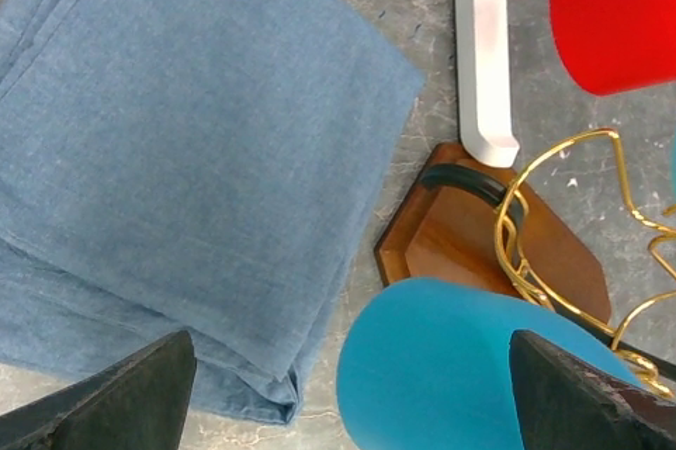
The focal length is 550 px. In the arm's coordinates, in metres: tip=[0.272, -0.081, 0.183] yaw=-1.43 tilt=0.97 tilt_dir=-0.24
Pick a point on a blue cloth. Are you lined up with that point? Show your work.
Blue cloth: pixel (156, 155)
Spot straight below the gripper: (213, 309)
Gap right in the image ~ -0.026 m
Gap up in the image ~ 0.076 m
Image right, in the arm's axes = (cos(yaw), sin(yaw)) = (cos(-1.43), sin(-1.43)) = (0.140, -0.990)
Image up, in the arm's axes = (-sin(yaw), cos(yaw)) = (0.990, 0.140)
Move = gap right * image right + gap up * image up = -0.026 * (0.140, -0.990) + 0.076 * (0.990, 0.140) = (0.072, 0.036) m
Goal = tip + move = (0.272, -0.081) + (0.072, 0.036) = (0.344, -0.045) m
Length of the move = sqrt(0.072**2 + 0.036**2) = 0.080 m
Lined up (within 0.02 m)? 0.080 >= 0.02, so no
